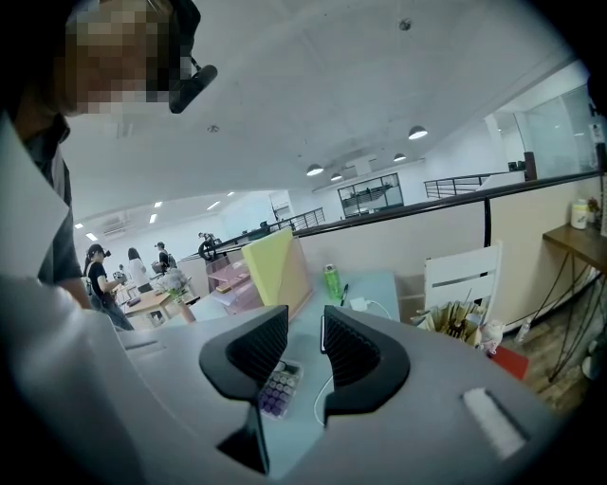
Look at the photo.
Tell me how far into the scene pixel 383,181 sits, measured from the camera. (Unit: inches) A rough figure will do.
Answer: Approximately 245 inches.
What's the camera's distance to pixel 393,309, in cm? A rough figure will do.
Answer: Around 41 centimetres.
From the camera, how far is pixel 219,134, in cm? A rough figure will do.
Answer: 265 centimetres or so.
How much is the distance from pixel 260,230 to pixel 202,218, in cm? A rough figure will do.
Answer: roughly 459 centimetres
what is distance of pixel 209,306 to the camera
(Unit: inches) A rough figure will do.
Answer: Looks like 31 inches.
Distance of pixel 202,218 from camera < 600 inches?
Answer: Yes
